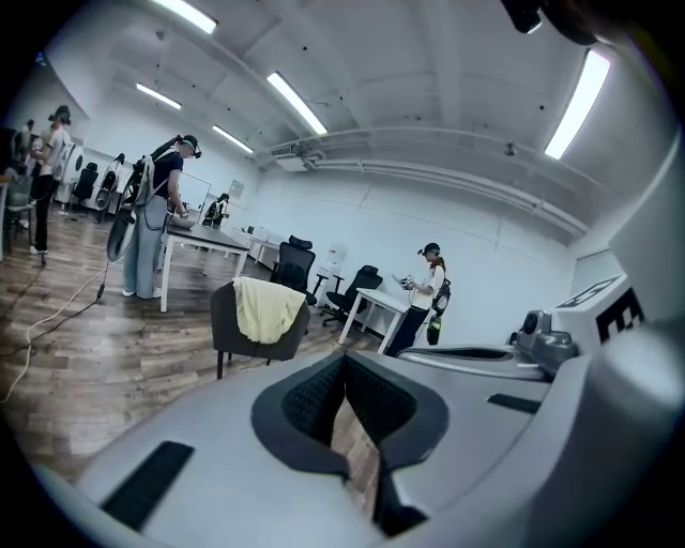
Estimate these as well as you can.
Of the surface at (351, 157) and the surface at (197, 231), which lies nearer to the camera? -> That would be the surface at (197, 231).
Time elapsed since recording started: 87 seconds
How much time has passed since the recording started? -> 87 seconds
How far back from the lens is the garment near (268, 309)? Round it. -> It's 51 cm away.
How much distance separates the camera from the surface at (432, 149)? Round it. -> Estimated at 224 cm.
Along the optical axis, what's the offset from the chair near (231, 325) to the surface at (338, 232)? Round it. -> 255 cm behind.
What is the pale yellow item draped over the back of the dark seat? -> It is a piece of fabric, possibly a towel or a garment.
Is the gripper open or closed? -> The gripper looks partly open, with its jaws touching or nearly touching at the far end and a gap between them nearer the camera.
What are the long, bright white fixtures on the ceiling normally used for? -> Lighting the room
